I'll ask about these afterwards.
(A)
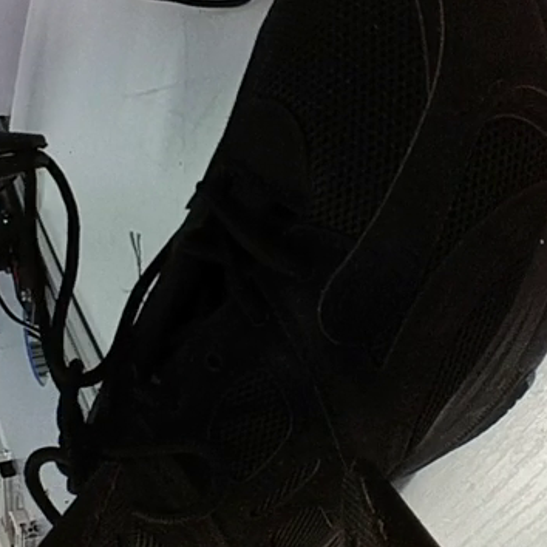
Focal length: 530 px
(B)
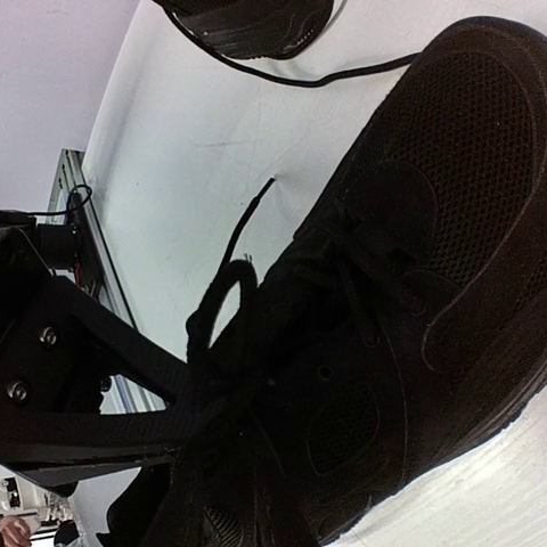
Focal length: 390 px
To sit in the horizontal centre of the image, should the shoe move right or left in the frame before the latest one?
left

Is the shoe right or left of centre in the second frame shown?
right

